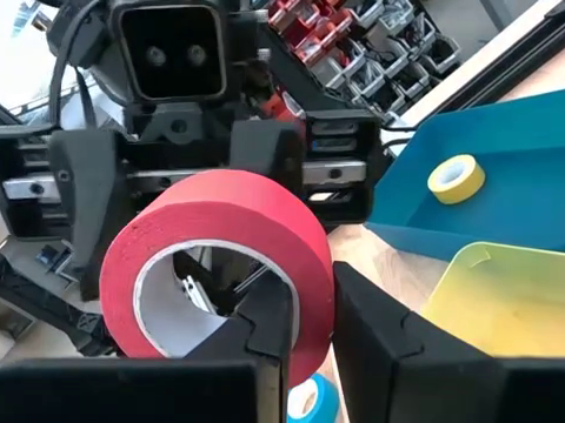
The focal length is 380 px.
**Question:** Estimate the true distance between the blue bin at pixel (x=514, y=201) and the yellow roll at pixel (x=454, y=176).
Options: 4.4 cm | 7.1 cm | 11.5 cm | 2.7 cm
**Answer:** 7.1 cm

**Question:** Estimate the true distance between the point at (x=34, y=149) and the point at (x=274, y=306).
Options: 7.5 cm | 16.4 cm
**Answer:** 16.4 cm

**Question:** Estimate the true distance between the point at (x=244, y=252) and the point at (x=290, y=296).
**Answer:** 1.4 cm

